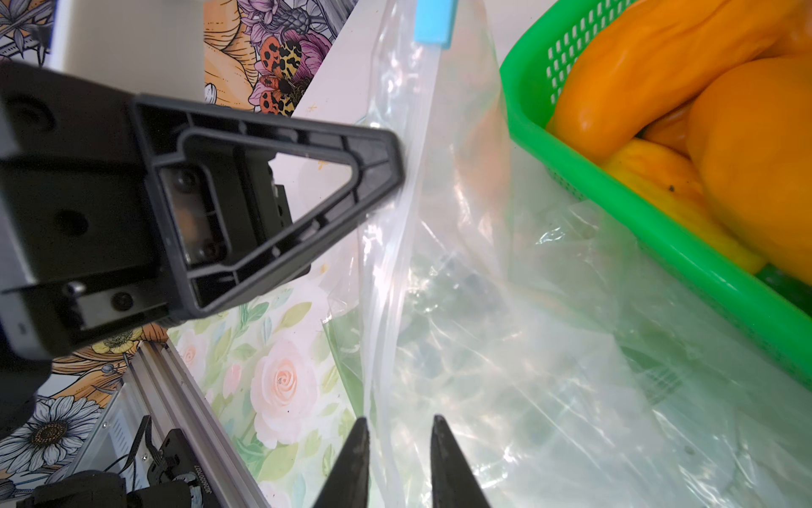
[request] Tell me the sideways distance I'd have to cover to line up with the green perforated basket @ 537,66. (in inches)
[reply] 4.3 inches to the right to line up with the green perforated basket @ 537,66.
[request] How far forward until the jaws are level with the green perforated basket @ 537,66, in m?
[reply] About 0.207 metres along the axis.
